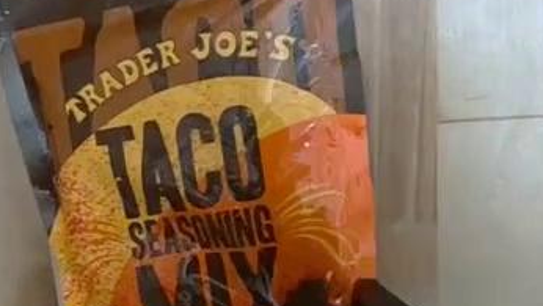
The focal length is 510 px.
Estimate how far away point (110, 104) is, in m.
0.09
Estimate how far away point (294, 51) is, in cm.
8.5
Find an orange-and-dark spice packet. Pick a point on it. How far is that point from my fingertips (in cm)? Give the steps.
Where the fingertips would meet: pixel (337, 297), depth ≈ 10.9 cm
Orange-and-dark spice packet: pixel (171, 35), depth ≈ 8.7 cm
Forward = object depth - fingertip depth = 8.7 - 10.9 = -2.2 cm
Right of the fingertips ≈ -3.1 cm
Down from the fingertips ≈ -4.9 cm
Distance = sqrt(forward^2 + right^2 + down^2) = sqrt((-2.2)^2 + (-3.1)^2 + (-4.9)^2) = 6.2 cm
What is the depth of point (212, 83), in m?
0.09
